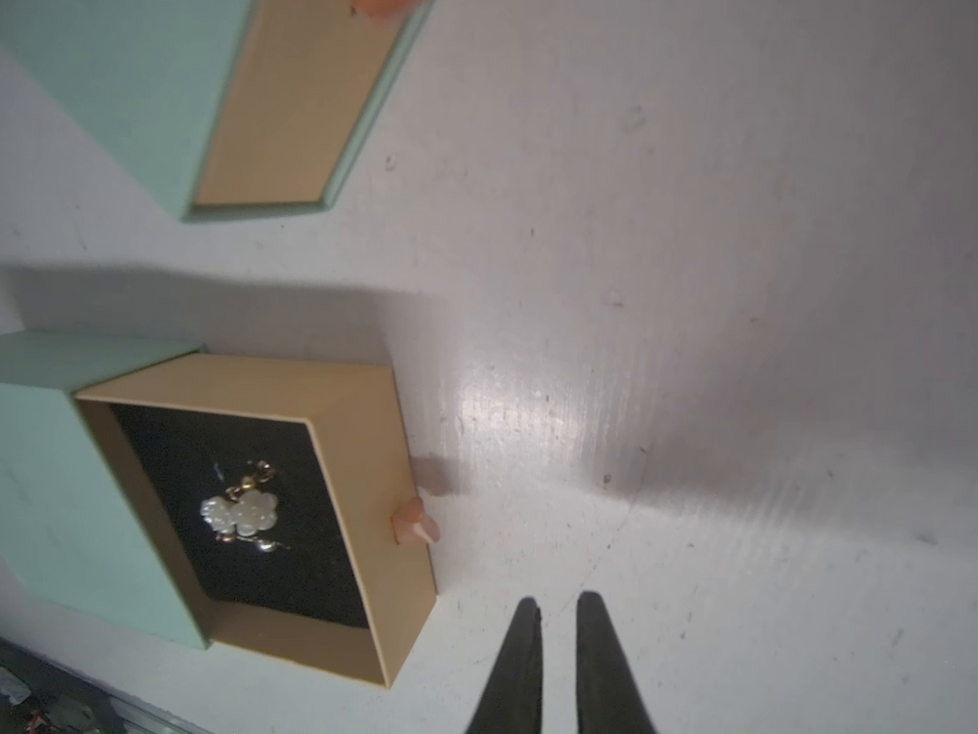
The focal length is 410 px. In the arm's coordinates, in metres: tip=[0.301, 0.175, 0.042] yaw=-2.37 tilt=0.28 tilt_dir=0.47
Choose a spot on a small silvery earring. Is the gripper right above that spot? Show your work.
Small silvery earring: at (240, 513)
Going straight down, the gripper lands at: (558, 525)
Offset right in the picture ≈ -0.100 m
Offset up in the picture ≈ -0.005 m, after correcting for the viewing angle (in raw pixels, the point is above the landing spot)
Picture right, in the arm's axes = (cos(yaw), sin(yaw)) = (cos(-2.37), sin(-2.37)) = (-0.717, -0.697)
Picture up, in the arm's axes = (-sin(yaw), cos(yaw)) = (0.697, -0.717)
Move = offset right × picture right + offset up × picture up = -0.100 × (-0.717, -0.697) + (-0.005) × (0.697, -0.717) = (0.068, 0.073) m
Target = tip + move = (0.301, 0.175) + (0.068, 0.073) = (0.369, 0.248) m
Distance to move = √(0.068² + 0.073²) = 0.100 m
Lined up (within 0.02 m)? 0.100 ≥ 0.02, so no
